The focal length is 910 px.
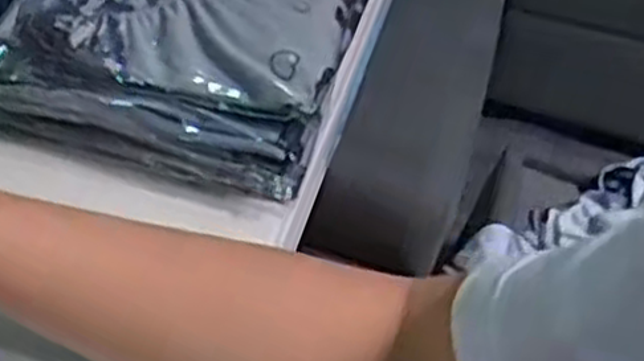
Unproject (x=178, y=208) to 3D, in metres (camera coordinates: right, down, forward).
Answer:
(-0.083, 0.016, 0.523)

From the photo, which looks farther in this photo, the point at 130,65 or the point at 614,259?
the point at 130,65

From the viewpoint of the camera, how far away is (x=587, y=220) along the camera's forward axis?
4.004 ft

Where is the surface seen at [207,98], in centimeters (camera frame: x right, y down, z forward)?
(-6.3, -4.5, 49.6)

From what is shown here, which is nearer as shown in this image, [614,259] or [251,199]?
[614,259]

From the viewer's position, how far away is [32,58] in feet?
1.631

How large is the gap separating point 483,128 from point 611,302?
1.661 metres

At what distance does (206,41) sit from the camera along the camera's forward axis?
504mm

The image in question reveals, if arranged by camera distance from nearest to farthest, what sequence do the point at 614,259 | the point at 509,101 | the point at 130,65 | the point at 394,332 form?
the point at 614,259, the point at 394,332, the point at 130,65, the point at 509,101

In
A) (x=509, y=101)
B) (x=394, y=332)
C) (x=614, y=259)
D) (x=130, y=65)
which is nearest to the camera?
(x=614, y=259)

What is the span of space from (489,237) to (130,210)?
734 mm

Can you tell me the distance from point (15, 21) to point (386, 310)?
275 mm

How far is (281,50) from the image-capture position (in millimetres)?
509

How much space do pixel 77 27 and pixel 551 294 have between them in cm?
30.0

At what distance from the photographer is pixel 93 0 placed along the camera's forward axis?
0.518m

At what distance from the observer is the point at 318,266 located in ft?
1.368

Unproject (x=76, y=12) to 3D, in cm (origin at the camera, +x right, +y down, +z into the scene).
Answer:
(-14.1, -9.7, 50.9)

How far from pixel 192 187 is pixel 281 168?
55 mm

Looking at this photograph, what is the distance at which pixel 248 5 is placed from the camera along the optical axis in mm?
527

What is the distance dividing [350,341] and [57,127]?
8.82 inches

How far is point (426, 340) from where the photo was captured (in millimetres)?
399

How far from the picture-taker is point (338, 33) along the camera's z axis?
544 millimetres

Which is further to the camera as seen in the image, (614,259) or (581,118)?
(581,118)
